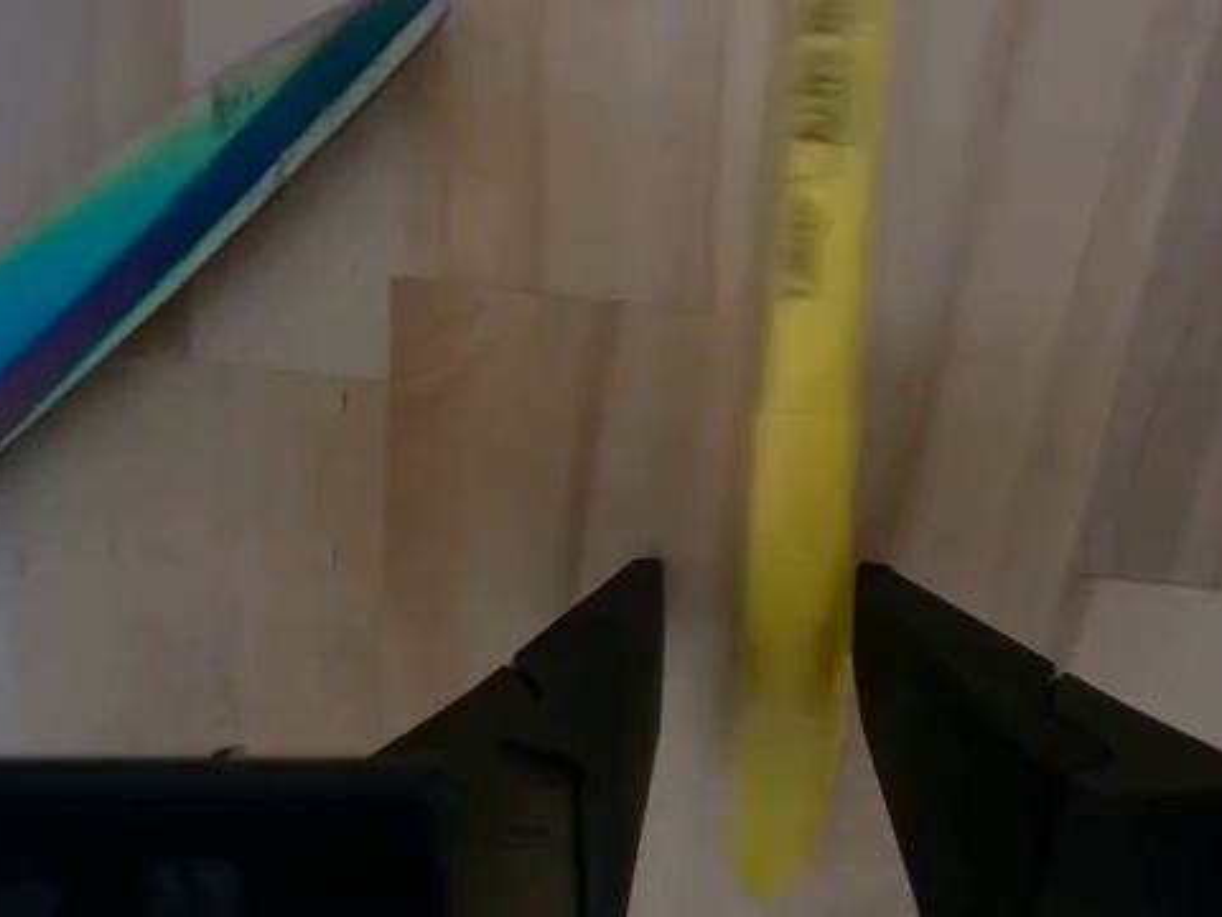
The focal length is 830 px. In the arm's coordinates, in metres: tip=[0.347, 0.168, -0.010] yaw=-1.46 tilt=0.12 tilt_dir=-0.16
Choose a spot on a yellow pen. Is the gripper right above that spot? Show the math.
Yellow pen: at (800, 436)
Spot straight below the gripper: (774, 609)
Gap right in the image ~ 0.003 m
Gap up in the image ~ 0.025 m
Image right, in the arm's axes = (cos(yaw), sin(yaw)) = (cos(-1.46), sin(-1.46)) = (0.111, -0.994)
Image up, in the arm's axes = (-sin(yaw), cos(yaw)) = (0.994, 0.111)
Move = gap right * image right + gap up * image up = 0.003 * (0.111, -0.994) + 0.025 * (0.994, 0.111) = (0.025, 0.000) m
New position = tip + move = (0.347, 0.168) + (0.025, 0.000) = (0.372, 0.168) m
Length of the move = sqrt(0.025**2 + 0.000**2) = 0.025 m
Lined up (within 0.02 m)? 0.025 >= 0.02, so no
